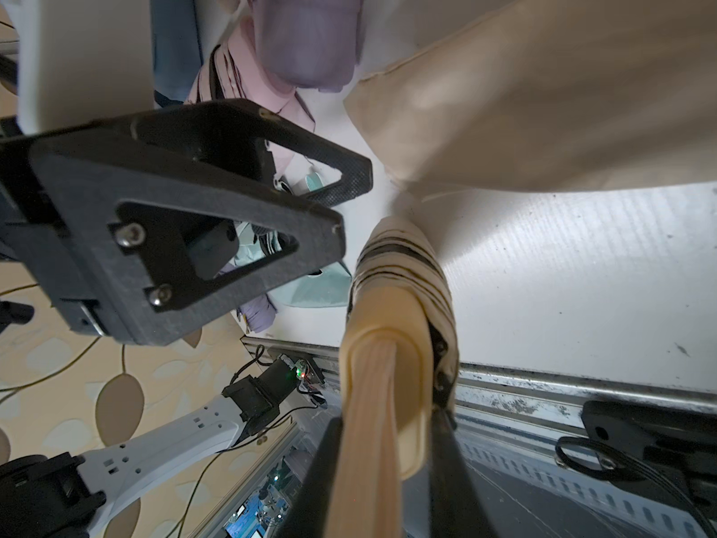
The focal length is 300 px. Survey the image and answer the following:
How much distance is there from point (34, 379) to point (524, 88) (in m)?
0.93

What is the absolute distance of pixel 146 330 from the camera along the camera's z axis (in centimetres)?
12.1

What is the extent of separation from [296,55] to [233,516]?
1.00 metres

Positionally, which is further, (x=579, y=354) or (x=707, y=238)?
(x=579, y=354)

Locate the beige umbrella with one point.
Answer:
[401, 279]

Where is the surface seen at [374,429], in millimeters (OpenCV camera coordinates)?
(4, 32, 66)

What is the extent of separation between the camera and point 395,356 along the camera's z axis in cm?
8.7

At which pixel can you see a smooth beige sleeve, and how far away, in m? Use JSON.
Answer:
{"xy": [592, 93], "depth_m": 0.114}

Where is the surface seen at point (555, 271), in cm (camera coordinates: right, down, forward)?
(11.5, 0.1, 16.8)

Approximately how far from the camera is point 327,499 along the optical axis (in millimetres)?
66

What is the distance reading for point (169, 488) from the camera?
0.76m

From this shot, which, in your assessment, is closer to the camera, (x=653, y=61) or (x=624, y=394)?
(x=653, y=61)

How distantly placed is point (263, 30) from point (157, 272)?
0.434 feet

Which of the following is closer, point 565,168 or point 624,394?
point 565,168

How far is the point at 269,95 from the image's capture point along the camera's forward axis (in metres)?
0.23

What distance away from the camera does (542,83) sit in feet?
0.39

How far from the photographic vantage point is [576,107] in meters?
0.12

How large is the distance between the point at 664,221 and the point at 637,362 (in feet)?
0.27

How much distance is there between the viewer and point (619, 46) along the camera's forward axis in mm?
105
